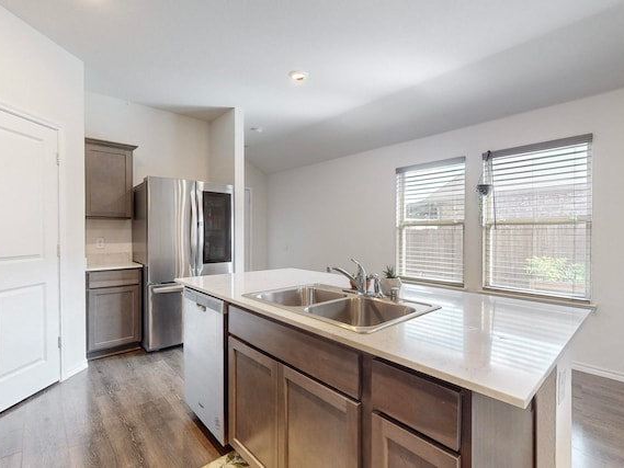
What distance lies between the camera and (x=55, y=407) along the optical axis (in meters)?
2.21

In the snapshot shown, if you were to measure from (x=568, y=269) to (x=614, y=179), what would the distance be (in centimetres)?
82

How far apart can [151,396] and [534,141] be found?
13.0 feet

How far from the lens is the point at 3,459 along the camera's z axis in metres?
1.68

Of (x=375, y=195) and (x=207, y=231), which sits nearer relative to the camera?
(x=207, y=231)

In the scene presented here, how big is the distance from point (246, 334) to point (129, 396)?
4.87 feet

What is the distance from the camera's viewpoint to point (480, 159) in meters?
3.42

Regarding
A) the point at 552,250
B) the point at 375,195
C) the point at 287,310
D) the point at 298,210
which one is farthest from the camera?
the point at 298,210

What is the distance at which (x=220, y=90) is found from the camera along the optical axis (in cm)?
333

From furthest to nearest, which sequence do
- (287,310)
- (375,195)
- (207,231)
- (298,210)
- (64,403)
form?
(298,210) → (375,195) → (207,231) → (64,403) → (287,310)

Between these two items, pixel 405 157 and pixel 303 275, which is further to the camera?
pixel 405 157

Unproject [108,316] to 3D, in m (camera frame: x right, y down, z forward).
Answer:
(-2.01, 0.81, 3.09)

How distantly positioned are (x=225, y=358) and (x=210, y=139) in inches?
133

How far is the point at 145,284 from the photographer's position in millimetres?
3234

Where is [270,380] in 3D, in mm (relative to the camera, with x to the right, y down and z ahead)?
(-189, 658, 1434)

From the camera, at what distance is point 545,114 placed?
3.00 metres

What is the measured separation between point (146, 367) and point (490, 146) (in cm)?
398

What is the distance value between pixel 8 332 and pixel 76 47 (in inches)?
89.3

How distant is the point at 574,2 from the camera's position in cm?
200

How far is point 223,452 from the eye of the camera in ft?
5.90

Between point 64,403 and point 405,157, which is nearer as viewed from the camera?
point 64,403

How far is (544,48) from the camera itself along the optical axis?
2408 mm

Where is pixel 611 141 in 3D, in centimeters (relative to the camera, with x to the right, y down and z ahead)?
(244, -75, 270)
